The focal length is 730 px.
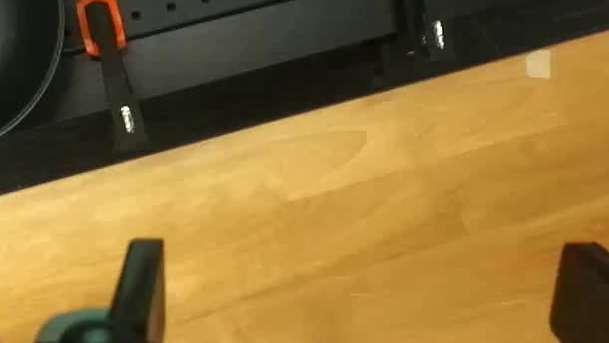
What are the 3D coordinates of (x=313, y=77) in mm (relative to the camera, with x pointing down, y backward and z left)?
(-194, -1517, -16)

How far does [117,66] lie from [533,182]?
15.52 inches

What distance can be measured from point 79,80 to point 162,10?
3.56 inches

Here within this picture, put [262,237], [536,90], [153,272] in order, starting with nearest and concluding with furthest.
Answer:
1. [153,272]
2. [262,237]
3. [536,90]

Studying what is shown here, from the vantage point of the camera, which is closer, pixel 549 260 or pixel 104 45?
pixel 104 45

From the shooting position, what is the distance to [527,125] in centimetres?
69.7

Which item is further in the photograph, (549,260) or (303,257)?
(549,260)

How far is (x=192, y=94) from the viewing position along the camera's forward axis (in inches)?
57.46

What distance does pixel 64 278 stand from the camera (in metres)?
0.59

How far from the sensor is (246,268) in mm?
637

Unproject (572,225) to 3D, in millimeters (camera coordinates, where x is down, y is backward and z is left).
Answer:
(51, -716, -248)

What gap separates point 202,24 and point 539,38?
1.25 m

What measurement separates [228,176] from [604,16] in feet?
4.54

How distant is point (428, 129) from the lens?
672mm

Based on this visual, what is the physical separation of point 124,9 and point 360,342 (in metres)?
0.36

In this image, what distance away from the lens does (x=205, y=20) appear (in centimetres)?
61.6

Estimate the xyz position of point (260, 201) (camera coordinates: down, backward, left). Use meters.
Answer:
(0.026, -0.636, 0.039)

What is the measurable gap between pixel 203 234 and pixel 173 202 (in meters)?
0.04

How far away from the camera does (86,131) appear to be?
1.39m

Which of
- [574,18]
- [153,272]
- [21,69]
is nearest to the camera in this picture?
[153,272]

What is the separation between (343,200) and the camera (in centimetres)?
65.6

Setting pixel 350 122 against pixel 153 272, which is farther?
pixel 350 122

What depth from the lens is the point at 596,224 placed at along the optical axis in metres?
0.72
